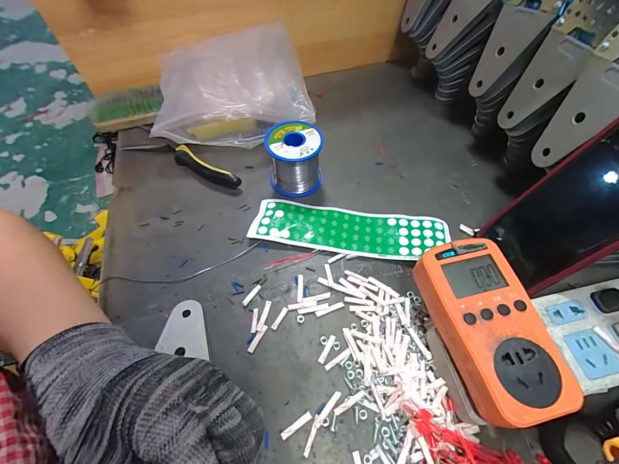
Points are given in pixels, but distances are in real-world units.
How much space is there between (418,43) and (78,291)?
1.768ft

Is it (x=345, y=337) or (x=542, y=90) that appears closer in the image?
(x=345, y=337)

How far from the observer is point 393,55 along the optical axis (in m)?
0.55

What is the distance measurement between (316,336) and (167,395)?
156 mm

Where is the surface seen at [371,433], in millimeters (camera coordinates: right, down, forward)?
(49, 162, 244)

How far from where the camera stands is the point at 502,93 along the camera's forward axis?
37.5 centimetres

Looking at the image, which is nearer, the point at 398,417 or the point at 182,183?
the point at 398,417

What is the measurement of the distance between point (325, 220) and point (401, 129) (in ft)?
0.70

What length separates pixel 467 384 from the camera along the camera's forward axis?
219 mm

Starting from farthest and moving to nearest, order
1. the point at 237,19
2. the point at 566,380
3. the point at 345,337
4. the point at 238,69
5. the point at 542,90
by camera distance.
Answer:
the point at 237,19, the point at 238,69, the point at 542,90, the point at 345,337, the point at 566,380

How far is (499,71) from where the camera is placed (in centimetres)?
35.8

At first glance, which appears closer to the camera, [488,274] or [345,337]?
[488,274]

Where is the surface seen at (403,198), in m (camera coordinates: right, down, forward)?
(0.116, -0.041, 0.374)

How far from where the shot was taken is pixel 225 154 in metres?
0.42

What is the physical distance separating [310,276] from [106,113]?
1.297ft

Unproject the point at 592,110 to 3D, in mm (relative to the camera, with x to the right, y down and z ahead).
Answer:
(248, -107, 267)

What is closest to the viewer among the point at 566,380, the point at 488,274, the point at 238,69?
the point at 566,380

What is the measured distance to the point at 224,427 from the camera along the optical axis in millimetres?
163

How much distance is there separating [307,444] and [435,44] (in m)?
0.50

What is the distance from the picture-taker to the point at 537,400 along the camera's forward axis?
0.634 ft

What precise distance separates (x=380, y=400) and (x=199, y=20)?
0.52 metres

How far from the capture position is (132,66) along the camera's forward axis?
45.5 centimetres

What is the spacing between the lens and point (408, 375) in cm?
25.2
